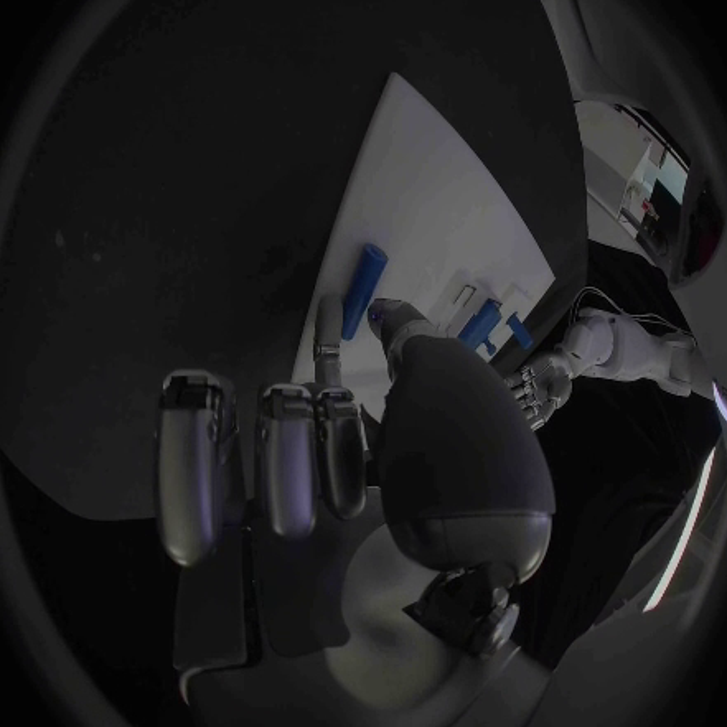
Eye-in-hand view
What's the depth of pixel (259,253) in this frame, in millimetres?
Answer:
100 mm.
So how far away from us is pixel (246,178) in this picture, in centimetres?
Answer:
7.4 cm.
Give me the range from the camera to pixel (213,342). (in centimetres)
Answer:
12.1 cm.
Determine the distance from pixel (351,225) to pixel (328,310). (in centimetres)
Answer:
4.1 cm.
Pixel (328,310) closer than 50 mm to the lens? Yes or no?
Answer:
No.
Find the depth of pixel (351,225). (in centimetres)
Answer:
10.9 cm.
